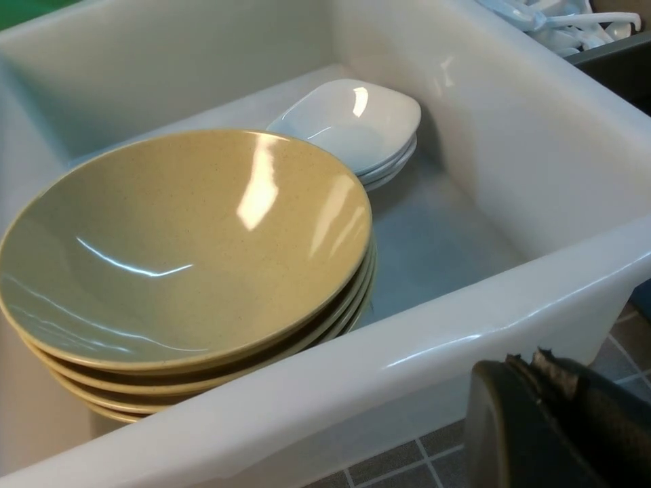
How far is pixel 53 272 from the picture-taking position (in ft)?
1.221

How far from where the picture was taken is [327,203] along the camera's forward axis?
407mm

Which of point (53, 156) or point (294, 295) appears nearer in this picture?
point (294, 295)

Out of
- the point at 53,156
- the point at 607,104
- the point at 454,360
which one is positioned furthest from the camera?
the point at 53,156

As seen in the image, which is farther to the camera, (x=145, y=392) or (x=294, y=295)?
(x=294, y=295)

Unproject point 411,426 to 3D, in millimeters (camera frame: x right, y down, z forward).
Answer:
(50, 107, 361)

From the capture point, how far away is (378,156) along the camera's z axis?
0.511 metres

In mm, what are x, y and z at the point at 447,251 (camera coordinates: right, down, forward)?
(94, 6, 483)

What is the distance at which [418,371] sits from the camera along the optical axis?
0.257 m

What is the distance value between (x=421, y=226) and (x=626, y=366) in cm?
18.2

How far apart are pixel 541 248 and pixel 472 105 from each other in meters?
0.119

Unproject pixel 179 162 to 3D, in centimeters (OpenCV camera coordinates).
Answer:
(-10.7, -6.0, 44.2)

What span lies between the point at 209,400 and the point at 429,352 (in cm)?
9.4

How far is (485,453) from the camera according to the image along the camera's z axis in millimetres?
104

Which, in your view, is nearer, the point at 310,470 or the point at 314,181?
the point at 310,470

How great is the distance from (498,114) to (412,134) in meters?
0.086

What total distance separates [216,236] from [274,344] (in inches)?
6.63

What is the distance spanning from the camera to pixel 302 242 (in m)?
0.414

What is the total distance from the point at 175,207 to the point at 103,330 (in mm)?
114

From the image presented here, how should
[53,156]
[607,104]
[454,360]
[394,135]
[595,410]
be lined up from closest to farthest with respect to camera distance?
1. [595,410]
2. [454,360]
3. [607,104]
4. [394,135]
5. [53,156]

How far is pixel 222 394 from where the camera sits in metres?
0.256

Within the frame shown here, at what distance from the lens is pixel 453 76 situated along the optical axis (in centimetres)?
48.3

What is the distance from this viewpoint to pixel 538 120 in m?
0.398
